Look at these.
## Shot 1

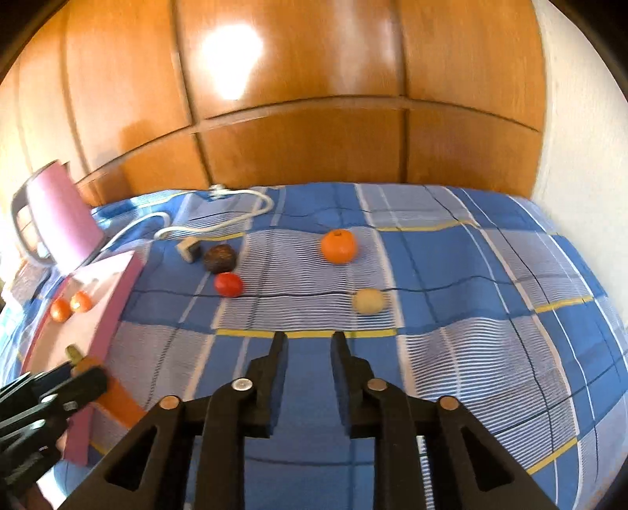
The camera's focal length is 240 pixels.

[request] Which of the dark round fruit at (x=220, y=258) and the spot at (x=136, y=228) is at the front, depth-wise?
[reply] the dark round fruit at (x=220, y=258)
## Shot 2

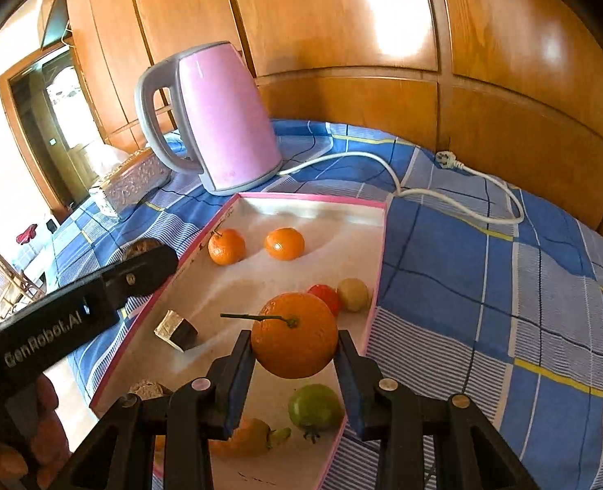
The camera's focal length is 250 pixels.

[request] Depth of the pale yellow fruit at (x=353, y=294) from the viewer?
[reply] approx. 19.0 centimeters
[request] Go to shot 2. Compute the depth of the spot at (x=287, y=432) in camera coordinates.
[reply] approx. 11.8 centimeters
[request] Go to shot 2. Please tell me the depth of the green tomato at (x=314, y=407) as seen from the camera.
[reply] approx. 12.3 centimeters
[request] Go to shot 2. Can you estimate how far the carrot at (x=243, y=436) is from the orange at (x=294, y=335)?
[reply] approx. 8.2 centimeters
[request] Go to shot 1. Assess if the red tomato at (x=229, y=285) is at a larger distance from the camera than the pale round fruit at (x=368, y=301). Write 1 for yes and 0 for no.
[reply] 1
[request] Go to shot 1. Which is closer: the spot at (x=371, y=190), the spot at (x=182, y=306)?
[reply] the spot at (x=182, y=306)
